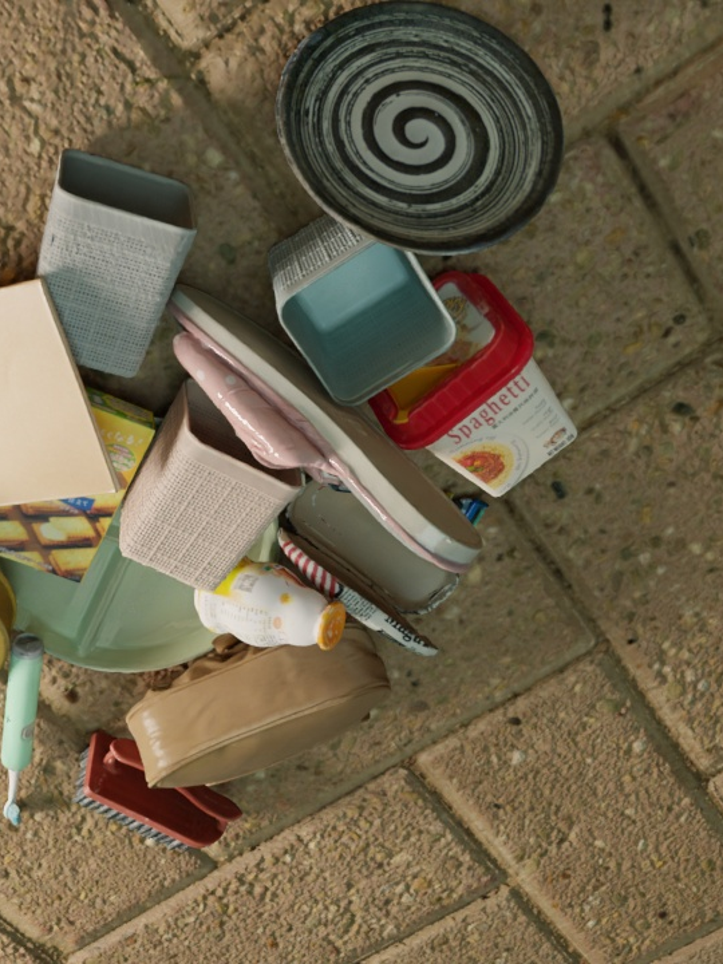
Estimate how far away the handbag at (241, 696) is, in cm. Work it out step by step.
Edges: (135, 741), (378, 653)
Physical span ~ 20.5 cm
Span in the image = sqrt((378 - 135)**2 + (741 - 653)**2) = 258 px
Focal length ~ 1230 px
Distance = focal length * physical span / span in the image = 1230 * 20.5 / 258 = 97.7 cm
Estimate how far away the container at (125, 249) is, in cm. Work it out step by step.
Edges: (139, 168), (81, 367)
Physical span ~ 13.5 cm
Span in the image = sqrt((139 - 81)**2 + (367 - 168)**2) = 207 px
Distance = focal length * physical span / span in the image = 1230 * 13.5 / 207 = 80.2 cm
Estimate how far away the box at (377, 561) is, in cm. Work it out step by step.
Edges: (278, 529), (438, 650)
Physical span ~ 15.3 cm
Span in the image = sqrt((438 - 278)**2 + (650 - 529)**2) = 201 px
Distance = focal length * physical span / span in the image = 1230 * 15.3 / 201 = 93.6 cm
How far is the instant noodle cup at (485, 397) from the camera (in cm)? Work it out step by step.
Edges: (448, 270), (500, 495)
Physical span ~ 16.1 cm
Span in the image = sqrt((500 - 448)**2 + (495 - 270)**2) = 231 px
Distance = focal length * physical span / span in the image = 1230 * 16.1 / 231 = 85.7 cm
